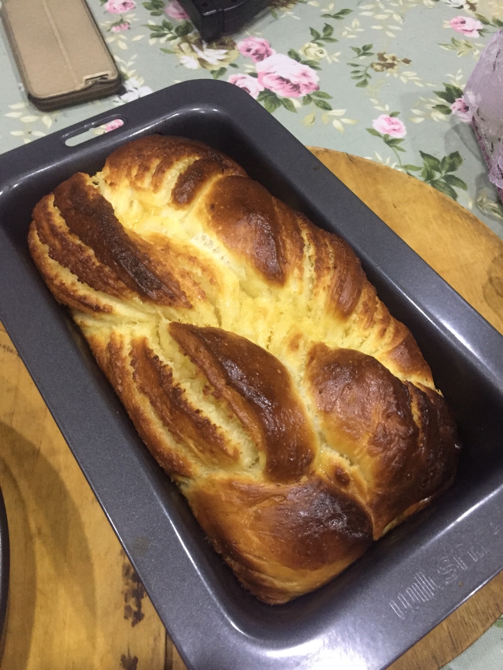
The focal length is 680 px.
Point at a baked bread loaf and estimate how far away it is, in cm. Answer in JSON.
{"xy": [247, 360], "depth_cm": 26.8}
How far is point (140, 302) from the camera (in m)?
0.28
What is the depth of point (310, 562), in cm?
26.1
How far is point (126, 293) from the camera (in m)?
0.29
